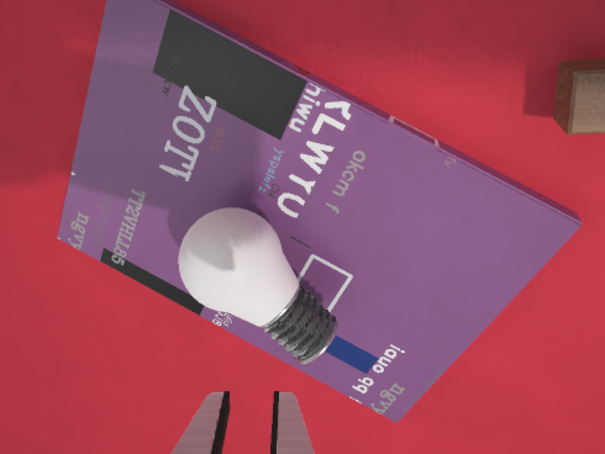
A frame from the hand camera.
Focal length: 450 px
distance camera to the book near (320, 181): 19.4cm
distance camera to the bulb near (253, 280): 18.1cm
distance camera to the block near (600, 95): 14.3cm
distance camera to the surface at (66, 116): 22.1cm
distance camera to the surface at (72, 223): 24.2cm
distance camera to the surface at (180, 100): 19.1cm
